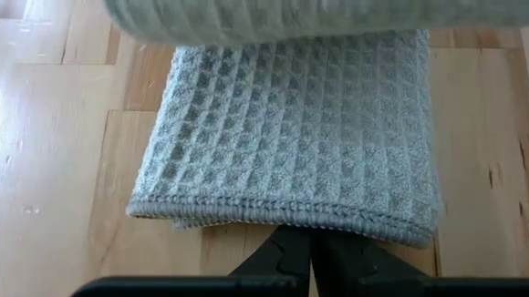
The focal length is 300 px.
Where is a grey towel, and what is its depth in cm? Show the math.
Position in the image: (290, 141)
Edges: (158, 118), (430, 138)
Apparent size = √((430 - 158)² + (138 - 118)²) = 273 px
Actual size ≈ 8.6 cm
Distance from the camera = focal length × actual size / apparent size = 300 × 8.6 / 273 = 9.5 cm
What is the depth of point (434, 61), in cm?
10.9
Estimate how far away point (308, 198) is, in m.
0.083
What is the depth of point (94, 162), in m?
0.105
